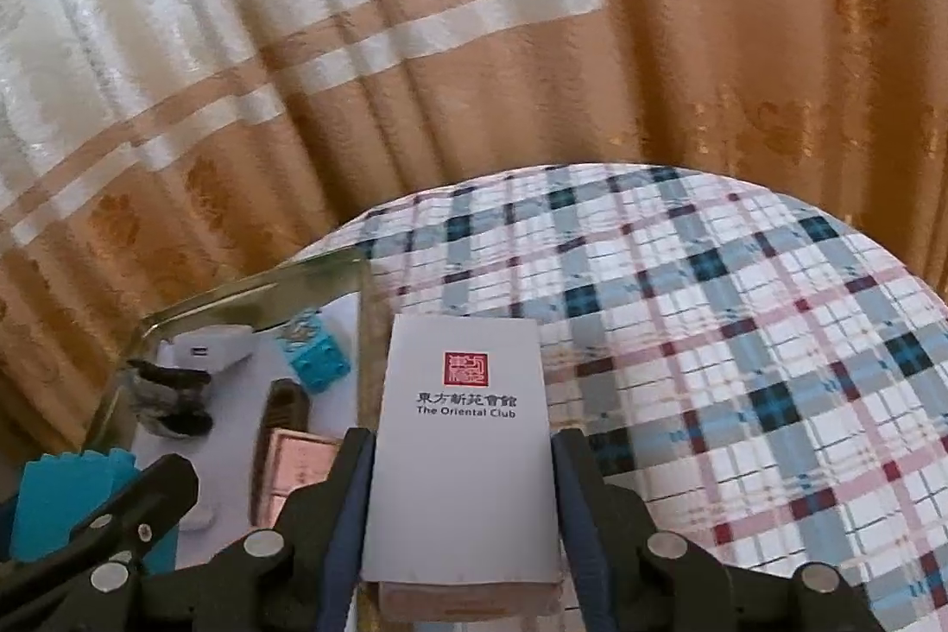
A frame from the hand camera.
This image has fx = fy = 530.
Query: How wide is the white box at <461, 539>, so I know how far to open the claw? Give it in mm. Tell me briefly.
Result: Width-wise, the white box at <461, 539> comes in at 38 millimetres.
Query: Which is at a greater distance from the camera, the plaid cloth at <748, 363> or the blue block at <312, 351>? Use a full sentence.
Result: Between the plaid cloth at <748, 363> and the blue block at <312, 351>, the one lying at greater depth is the blue block.
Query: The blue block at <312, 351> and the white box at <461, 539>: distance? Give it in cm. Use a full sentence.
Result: In the real scene, the blue block at <312, 351> and the white box at <461, 539> are separated by 22.4 centimetres, point to point.
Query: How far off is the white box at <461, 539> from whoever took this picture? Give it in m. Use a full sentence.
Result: The white box at <461, 539> has a depth from the camera of 0.097 metres.
